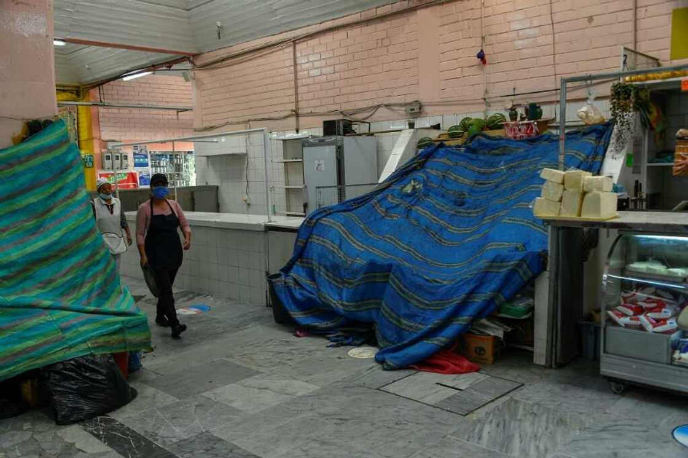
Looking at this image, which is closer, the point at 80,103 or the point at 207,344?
the point at 207,344

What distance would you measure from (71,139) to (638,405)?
440 centimetres

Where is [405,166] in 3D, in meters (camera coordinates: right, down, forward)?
(0.66, -0.66, 6.07)

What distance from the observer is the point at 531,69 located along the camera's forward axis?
691 centimetres

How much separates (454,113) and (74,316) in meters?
5.47

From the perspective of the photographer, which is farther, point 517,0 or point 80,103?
point 80,103

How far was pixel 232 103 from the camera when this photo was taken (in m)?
11.0

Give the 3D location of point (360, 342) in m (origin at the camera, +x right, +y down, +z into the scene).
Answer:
(0.15, 0.99, 4.99)

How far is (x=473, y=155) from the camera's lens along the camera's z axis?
589 cm

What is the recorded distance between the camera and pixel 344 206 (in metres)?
5.74

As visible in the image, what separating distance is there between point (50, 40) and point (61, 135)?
0.75 metres

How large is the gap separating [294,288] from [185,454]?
2.46 metres

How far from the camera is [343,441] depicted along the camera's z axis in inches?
127

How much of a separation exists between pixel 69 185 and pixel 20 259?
2.17 ft

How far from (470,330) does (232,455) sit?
2.11 m

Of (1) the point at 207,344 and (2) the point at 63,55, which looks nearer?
(1) the point at 207,344

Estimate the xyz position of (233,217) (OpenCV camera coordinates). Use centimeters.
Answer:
(-141, -14, 723)

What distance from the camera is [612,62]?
629 cm

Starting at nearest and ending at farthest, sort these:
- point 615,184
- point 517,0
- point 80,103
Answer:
point 615,184 → point 517,0 → point 80,103

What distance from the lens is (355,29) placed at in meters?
8.83

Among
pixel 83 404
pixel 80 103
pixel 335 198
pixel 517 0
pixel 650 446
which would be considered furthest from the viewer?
pixel 80 103

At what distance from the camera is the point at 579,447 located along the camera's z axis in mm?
3080

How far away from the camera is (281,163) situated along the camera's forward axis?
32.4 feet
